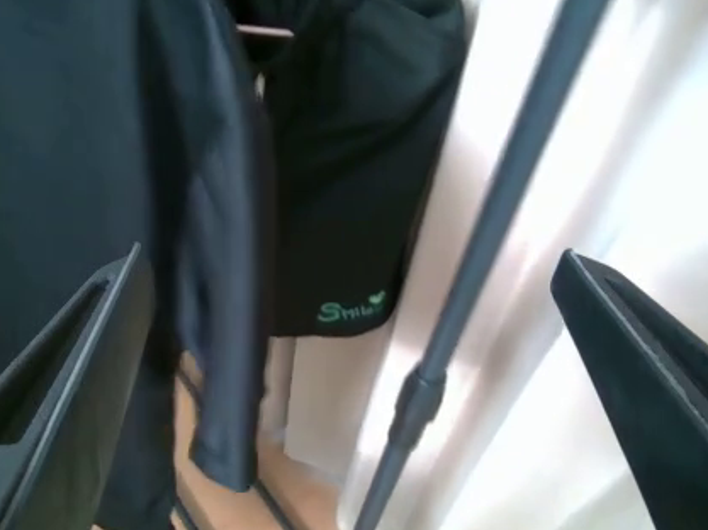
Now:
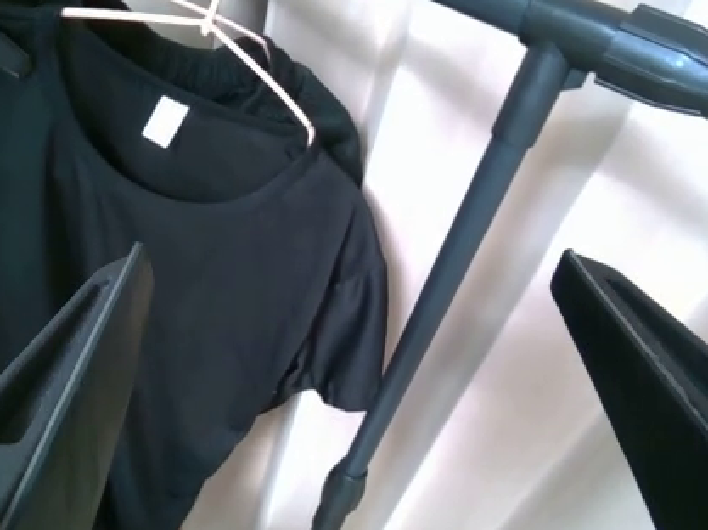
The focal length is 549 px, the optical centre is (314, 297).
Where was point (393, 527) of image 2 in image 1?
[489, 465]
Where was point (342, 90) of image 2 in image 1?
out of view
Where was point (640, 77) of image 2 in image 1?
out of view
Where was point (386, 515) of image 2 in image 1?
[482, 451]
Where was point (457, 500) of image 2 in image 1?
[565, 442]
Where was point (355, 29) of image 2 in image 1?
out of view
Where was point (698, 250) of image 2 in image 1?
out of view
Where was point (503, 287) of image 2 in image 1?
[630, 179]
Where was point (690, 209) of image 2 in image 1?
out of view
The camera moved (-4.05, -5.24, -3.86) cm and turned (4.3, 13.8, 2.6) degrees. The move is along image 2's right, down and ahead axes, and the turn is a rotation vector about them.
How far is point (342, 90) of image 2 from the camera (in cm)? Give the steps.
Match in image 1: out of view, so can't triangulate
Depth by eye ≈ 50.4 cm
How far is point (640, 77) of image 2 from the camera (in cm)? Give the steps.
Match in image 1: out of view, so can't triangulate
Depth by eye ≈ 21.4 cm
